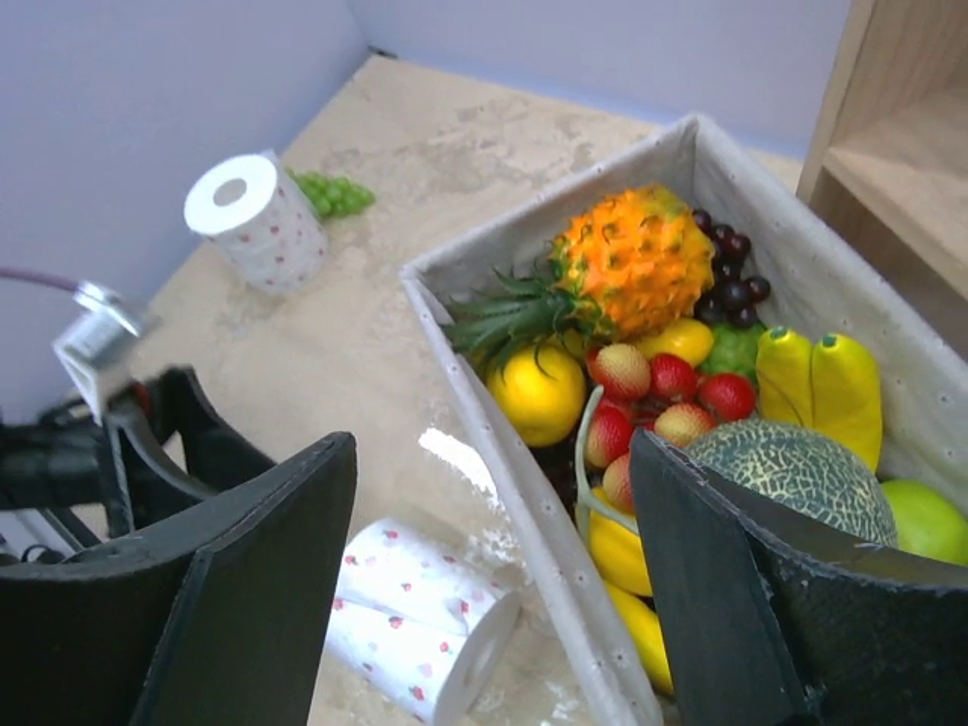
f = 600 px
The cream-wrapped paper towel roll seen at [421, 623], as compared with the bare white roll seen at [247, 204], is found further to the right in the image.
Toward the cream-wrapped paper towel roll seen at [421, 623], the bare white roll seen at [247, 204] must move in the image in this vertical direction: down.
Pushing the cream-wrapped paper towel roll seen at [421, 623] to the bare white roll seen at [247, 204] moves it, in depth from the camera, farther
